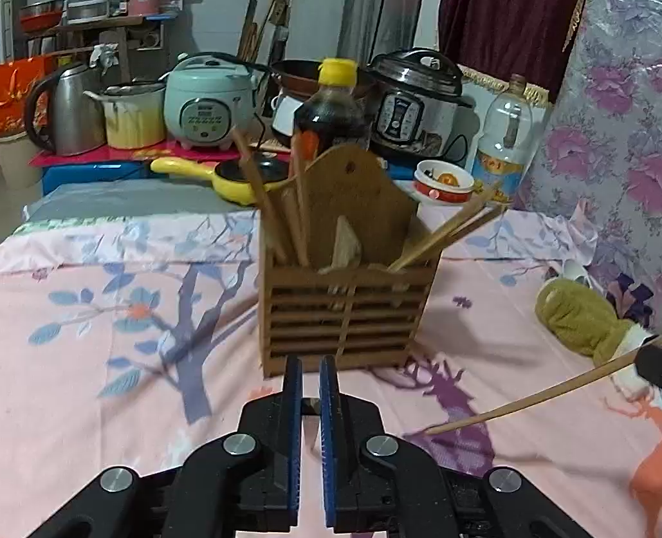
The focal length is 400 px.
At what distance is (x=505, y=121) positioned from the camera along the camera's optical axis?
73.7 centimetres

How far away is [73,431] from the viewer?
0.827ft

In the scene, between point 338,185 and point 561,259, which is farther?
point 561,259

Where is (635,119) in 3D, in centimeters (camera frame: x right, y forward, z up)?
(53.4, 50.0, 25.7)

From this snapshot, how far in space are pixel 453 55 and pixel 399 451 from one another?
1155 mm

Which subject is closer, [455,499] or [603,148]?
[455,499]

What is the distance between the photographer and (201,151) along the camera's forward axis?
0.852 meters

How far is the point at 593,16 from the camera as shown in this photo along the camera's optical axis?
505 millimetres

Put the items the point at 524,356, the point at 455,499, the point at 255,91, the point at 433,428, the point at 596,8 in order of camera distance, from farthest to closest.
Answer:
the point at 255,91 → the point at 596,8 → the point at 524,356 → the point at 433,428 → the point at 455,499

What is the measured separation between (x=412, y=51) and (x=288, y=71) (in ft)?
1.081

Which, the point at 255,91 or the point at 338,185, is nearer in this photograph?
the point at 338,185

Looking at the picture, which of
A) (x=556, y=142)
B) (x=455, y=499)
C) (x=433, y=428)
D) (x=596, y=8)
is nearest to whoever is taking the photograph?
(x=455, y=499)

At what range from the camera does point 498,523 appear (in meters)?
0.051

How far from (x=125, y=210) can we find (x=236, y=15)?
1.908m

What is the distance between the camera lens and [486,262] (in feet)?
1.886

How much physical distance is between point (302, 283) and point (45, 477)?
10.24 inches

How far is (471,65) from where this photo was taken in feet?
3.076

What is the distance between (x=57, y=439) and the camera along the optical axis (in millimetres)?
241

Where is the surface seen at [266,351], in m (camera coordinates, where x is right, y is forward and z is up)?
(-0.055, 0.332, -0.071)

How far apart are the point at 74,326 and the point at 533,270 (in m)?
0.637

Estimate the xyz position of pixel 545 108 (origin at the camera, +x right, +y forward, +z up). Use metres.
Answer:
(0.441, 0.676, 0.325)

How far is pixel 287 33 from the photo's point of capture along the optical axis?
1.916m

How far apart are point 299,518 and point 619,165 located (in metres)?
0.728
